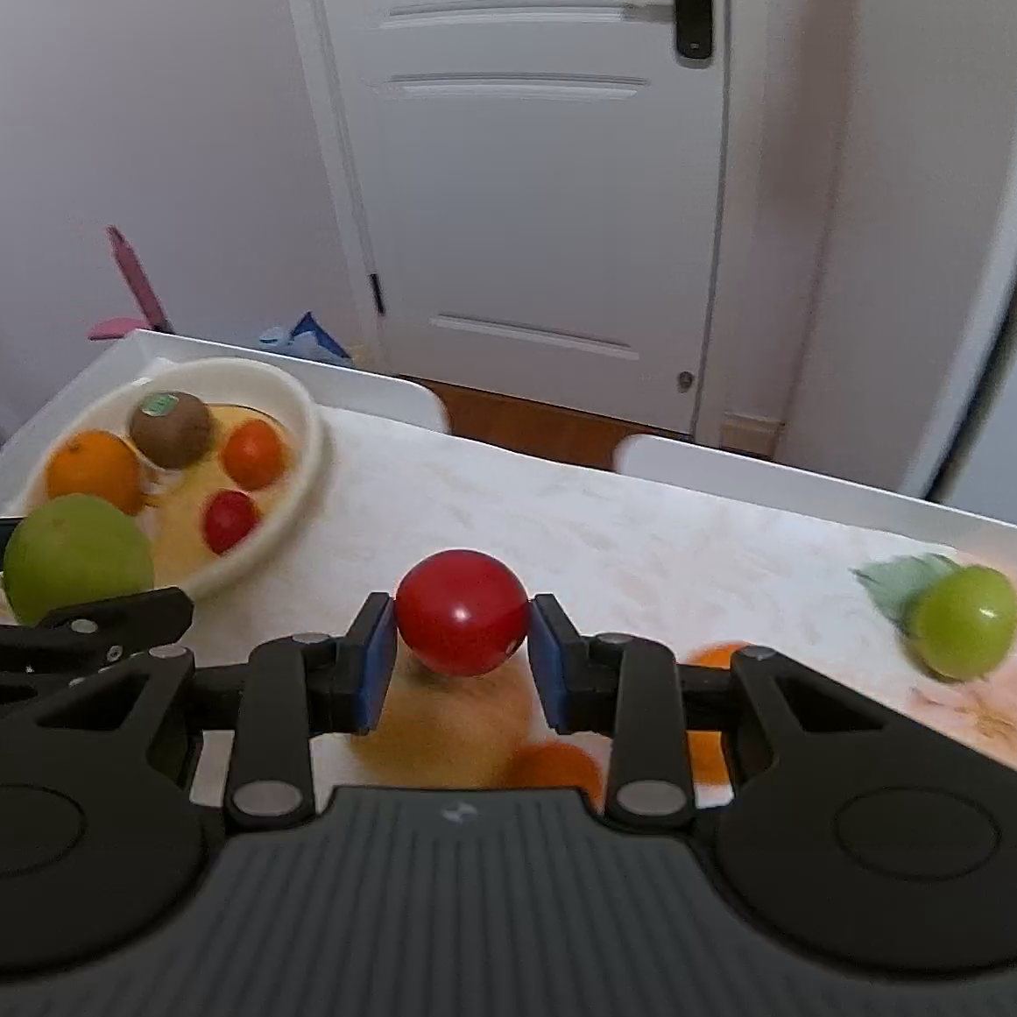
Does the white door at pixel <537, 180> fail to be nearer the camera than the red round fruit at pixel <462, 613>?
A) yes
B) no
A)

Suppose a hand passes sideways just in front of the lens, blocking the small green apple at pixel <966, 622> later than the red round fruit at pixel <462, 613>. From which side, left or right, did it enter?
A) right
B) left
B)

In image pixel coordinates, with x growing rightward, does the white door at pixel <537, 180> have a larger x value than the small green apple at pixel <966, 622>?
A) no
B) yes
A)

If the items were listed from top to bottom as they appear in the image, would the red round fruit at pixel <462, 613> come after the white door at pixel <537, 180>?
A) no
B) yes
B)

